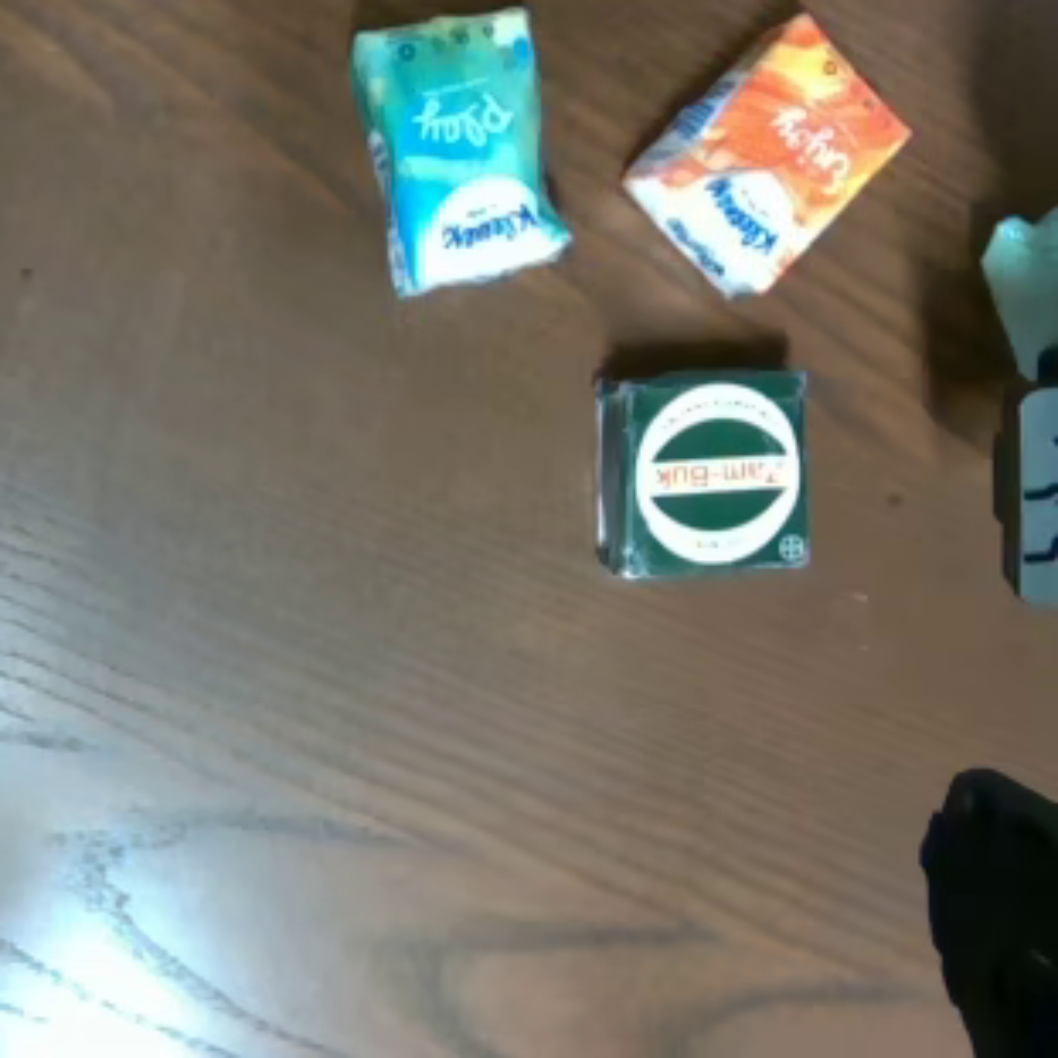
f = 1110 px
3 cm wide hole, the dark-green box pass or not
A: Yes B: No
B

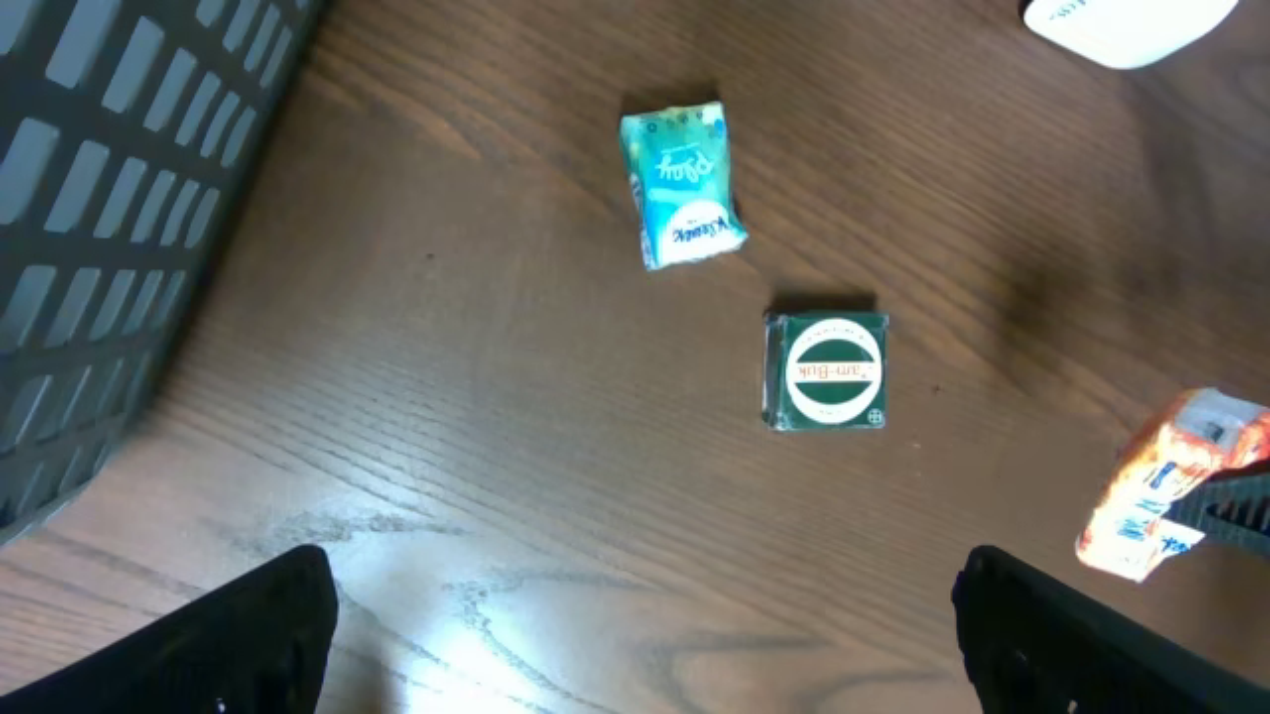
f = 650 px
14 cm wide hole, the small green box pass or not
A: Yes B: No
A

